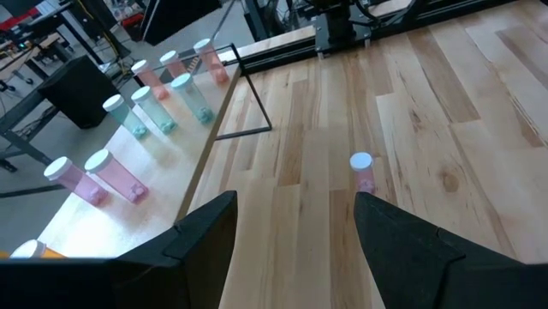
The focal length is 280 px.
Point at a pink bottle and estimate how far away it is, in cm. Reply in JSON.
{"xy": [104, 166], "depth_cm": 27.3}
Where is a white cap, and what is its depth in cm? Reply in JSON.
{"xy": [62, 164], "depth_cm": 29.9}
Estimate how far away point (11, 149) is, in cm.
299.9
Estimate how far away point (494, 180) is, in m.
0.33
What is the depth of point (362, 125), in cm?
46.8
